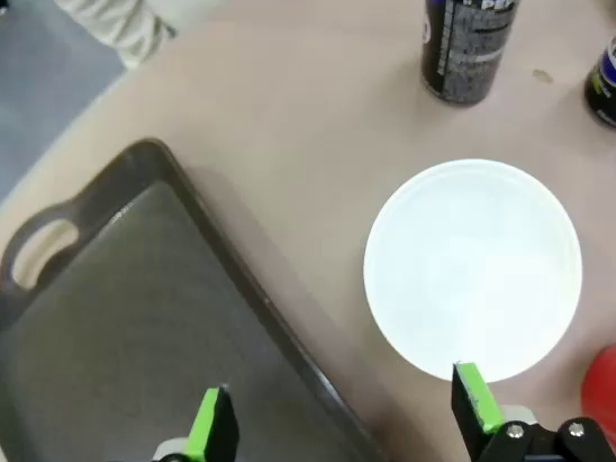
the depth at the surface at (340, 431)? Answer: around 0.222 metres
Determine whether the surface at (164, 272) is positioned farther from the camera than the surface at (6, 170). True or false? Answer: false
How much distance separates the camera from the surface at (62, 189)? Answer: around 0.303 metres
